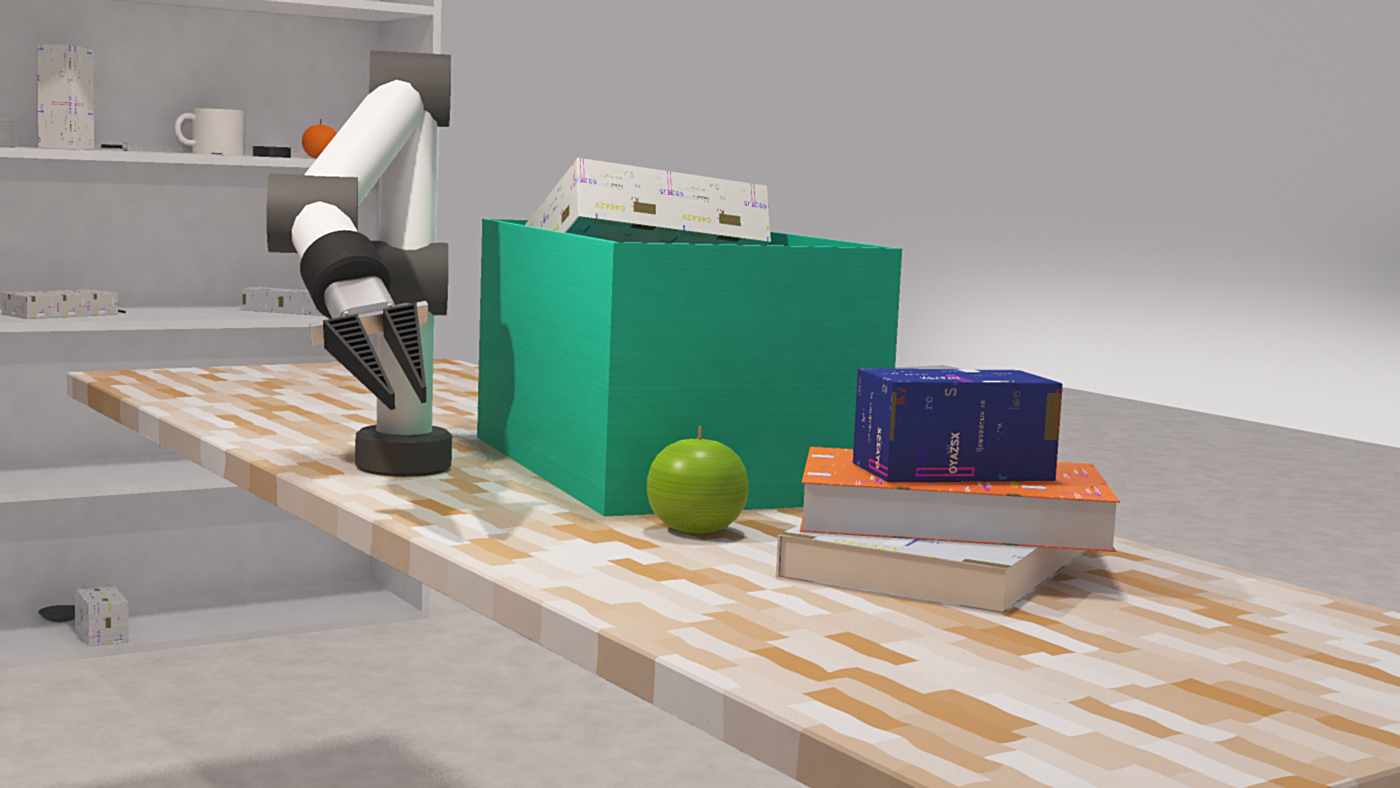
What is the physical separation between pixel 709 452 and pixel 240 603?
7.189ft

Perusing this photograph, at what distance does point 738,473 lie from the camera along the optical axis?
1.283 metres

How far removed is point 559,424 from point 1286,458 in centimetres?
461.9

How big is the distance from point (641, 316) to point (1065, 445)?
4503 mm

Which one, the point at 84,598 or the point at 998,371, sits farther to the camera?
the point at 84,598

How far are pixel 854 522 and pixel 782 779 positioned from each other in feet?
4.559

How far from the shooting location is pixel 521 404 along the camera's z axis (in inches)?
61.21

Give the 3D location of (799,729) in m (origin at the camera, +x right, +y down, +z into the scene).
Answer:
(0.051, 0.173, 0.869)

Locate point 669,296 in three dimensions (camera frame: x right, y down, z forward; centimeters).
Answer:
(-2.4, -7.8, 134.6)

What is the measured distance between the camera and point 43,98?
2.901 m

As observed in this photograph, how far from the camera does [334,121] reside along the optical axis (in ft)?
10.804

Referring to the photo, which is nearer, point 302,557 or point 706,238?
point 706,238

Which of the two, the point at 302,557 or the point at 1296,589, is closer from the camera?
the point at 1296,589

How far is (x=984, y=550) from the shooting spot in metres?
1.150

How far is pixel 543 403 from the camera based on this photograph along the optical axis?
1.494 metres

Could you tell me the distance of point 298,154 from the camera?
3.264 m

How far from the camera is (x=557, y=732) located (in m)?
2.644
